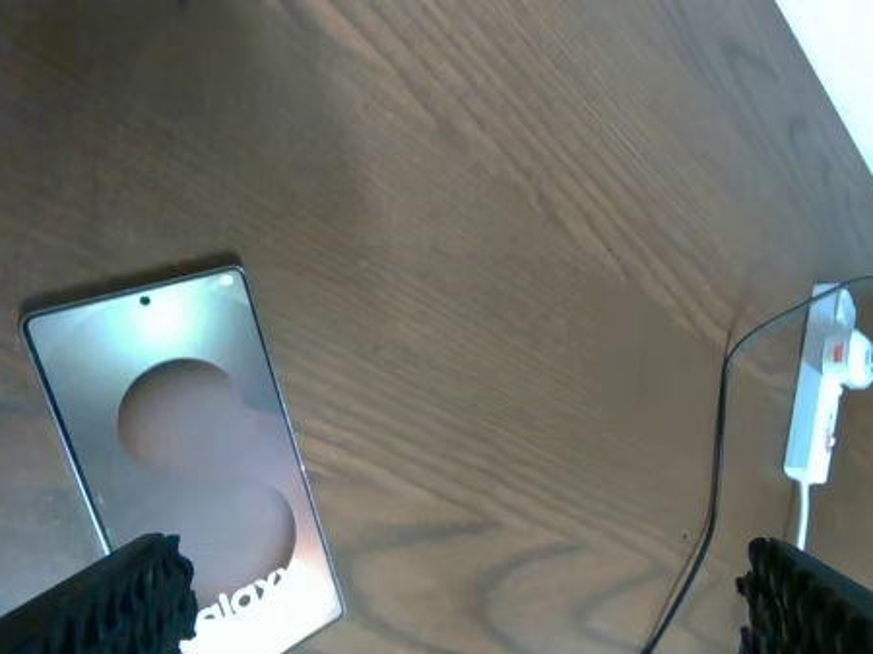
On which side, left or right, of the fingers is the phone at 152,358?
Left.
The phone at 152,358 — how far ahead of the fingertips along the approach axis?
About 0.135 m.
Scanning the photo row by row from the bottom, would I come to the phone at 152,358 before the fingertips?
No.
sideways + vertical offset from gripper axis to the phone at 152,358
0.121 m left, 0.032 m down.
